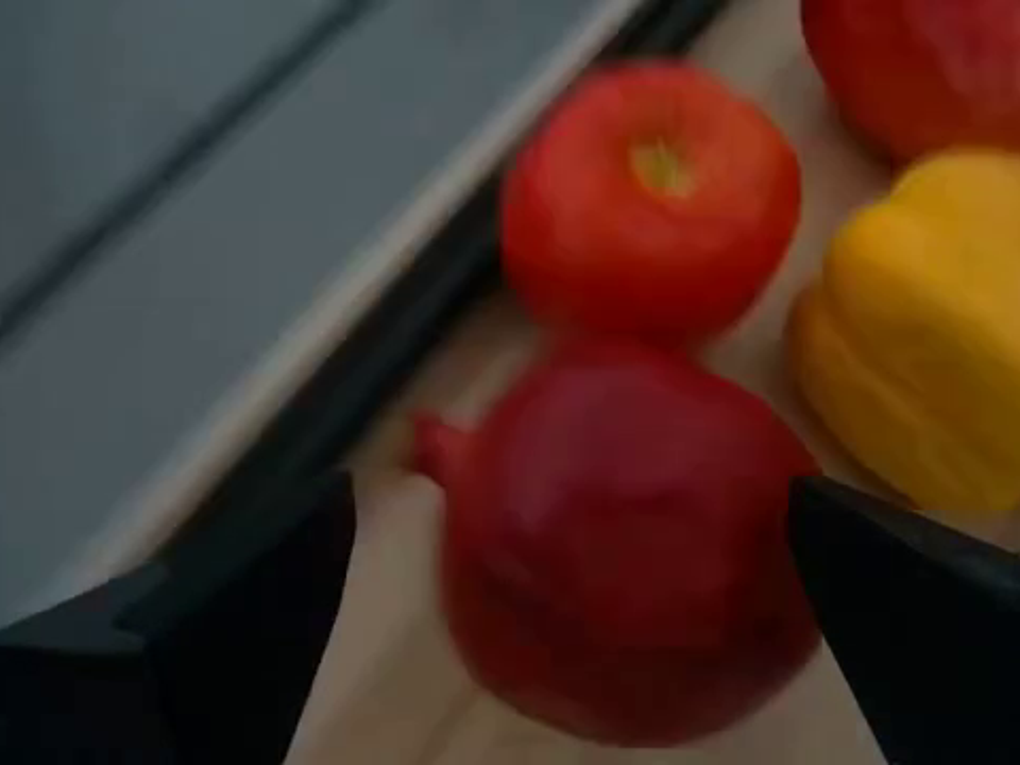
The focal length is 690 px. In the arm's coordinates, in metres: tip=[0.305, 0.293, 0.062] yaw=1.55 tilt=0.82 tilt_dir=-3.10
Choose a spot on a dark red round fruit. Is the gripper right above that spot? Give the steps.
Dark red round fruit: pixel (630, 540)
Spot straight below the gripper: (585, 509)
Offset right in the picture ~ 0.007 m
Offset up in the picture ~ -0.006 m
Picture right, in the arm's axes = (cos(yaw), sin(yaw)) = (cos(1.55), sin(1.55)) = (0.021, 1.000)
Picture up, in the arm's axes = (-sin(yaw), cos(yaw)) = (-1.000, 0.021)
Move = offset right * picture right + offset up * picture up = 0.007 * (0.021, 1.000) + (-0.006) * (-1.000, 0.021) = (0.006, 0.007) m
Goal = tip + move = (0.305, 0.293) + (0.006, 0.007) = (0.311, 0.300) m
Distance to move = sqrt(0.006**2 + 0.007**2) = 0.009 m
Lined up (within 0.02 m)? 0.009 < 0.02, so yes
